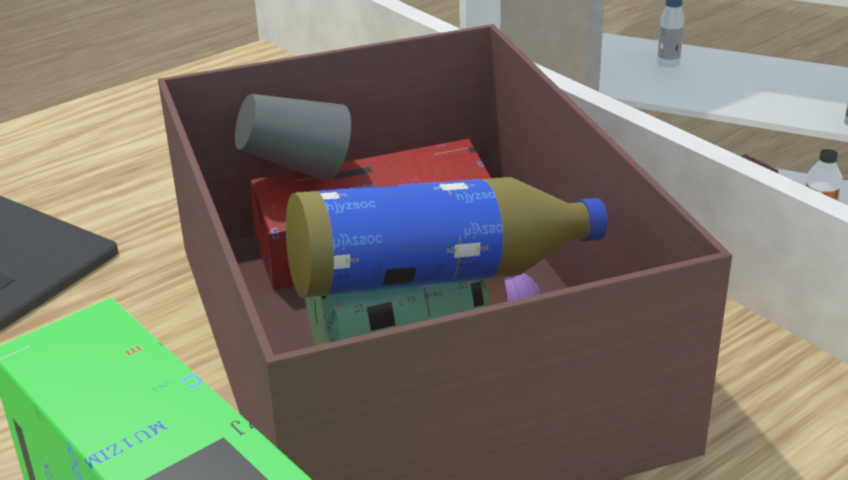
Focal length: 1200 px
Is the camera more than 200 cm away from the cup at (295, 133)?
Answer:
no
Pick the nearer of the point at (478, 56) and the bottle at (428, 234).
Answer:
the bottle at (428, 234)
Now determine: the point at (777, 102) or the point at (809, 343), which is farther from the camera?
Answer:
the point at (777, 102)
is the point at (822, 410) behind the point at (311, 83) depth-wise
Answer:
no
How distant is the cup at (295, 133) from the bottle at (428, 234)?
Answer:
23.0 cm
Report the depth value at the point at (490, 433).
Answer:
76.8 cm
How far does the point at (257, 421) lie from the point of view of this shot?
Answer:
79.1 cm
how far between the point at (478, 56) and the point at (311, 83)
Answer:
15.5 cm
